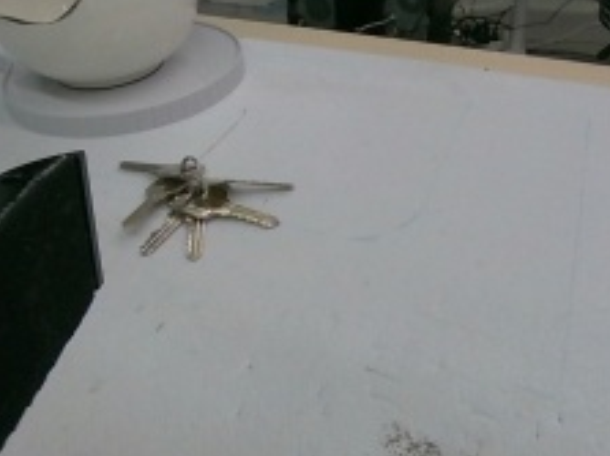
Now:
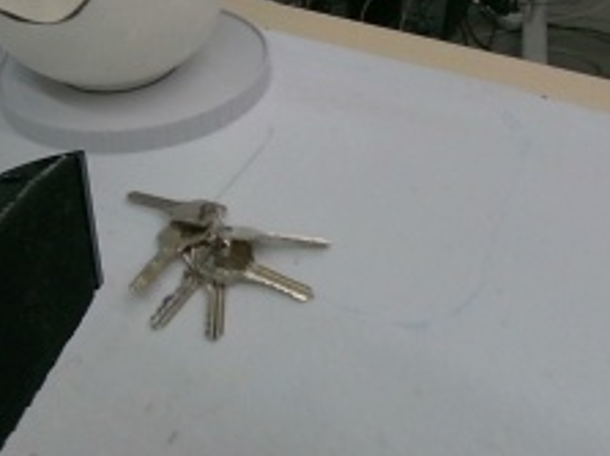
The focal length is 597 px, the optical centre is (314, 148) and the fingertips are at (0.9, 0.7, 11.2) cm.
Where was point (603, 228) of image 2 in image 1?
[535, 162]
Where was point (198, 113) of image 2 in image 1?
[180, 97]
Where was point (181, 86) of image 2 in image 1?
[165, 79]
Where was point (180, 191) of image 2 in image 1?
[165, 157]
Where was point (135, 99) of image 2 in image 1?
[124, 92]
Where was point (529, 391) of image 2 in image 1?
[461, 277]
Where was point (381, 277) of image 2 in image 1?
[338, 206]
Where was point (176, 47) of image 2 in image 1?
[158, 44]
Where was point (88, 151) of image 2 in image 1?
[87, 146]
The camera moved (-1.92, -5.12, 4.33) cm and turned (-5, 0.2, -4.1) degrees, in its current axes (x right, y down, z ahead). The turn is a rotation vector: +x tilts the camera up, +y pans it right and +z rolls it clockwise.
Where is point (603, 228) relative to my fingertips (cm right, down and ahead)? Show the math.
In image 1: (535, 162)
Lens distortion: small
Without the rotation = (535, 162) rotated by (5, -0.2, 4.1) degrees = (533, 126)
Parallax in y = 126 - 228 = -102 px
Pixels from centre = 126 - 148 = -22 px
Depth = (focal length · move down - pixels from centre · move ahead) / parallax = (597 · (-5.12) - (-22) · 4.33) / (-102) = (-3056.64 - (-95.26)) / (-102) = -2961.38 / (-102) = 29.0 cm
Right of the camera = (x - centre x) · depth / focal length = (603 - 314) · 29.0 / 597 = 14.0 cm
Down from the camera = (y - centre y) · depth / focal length = (228 - 148) · 29.0 / 597 = 3.9 cm
Offset = (right, down, depth) - fingertips = (14.0, 3.9, 29.0) - (0.9, 0.7, 11.2) = (13.1, 3.2, 17.8) cm
Would the fingertips close on that exact spot? no
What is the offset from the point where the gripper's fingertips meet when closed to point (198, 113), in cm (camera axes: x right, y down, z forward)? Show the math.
In image 1: (180, 97)
Lens distortion: small
Without the rotation = (180, 97) rotated by (5, -0.2, 4.1) degrees = (182, 34)
Parallax in y = 34 - 113 = -79 px
Pixels from centre = 34 - 148 = -114 px
Depth = (focal length · move down - pixels from centre · move ahead) / parallax = (597 · (-5.12) - (-114) · 4.33) / (-79) = (-3056.64 - (-493.62)) / (-79) = -2563.02 / (-79) = 32.4 cm
Right of the camera = (x - centre x) · depth / focal length = (198 - 314) · 32.4 / 597 = -6.3 cm
Down from the camera = (y - centre y) · depth / focal length = (113 - 148) · 32.4 / 597 = -1.9 cm
Offset = (right, down, depth) - fingertips = (-6.3, -1.9, 32.4) - (0.9, 0.7, 11.2) = (-7.2, -2.6, 21.2) cm
Would the fingertips close on that exact spot? no
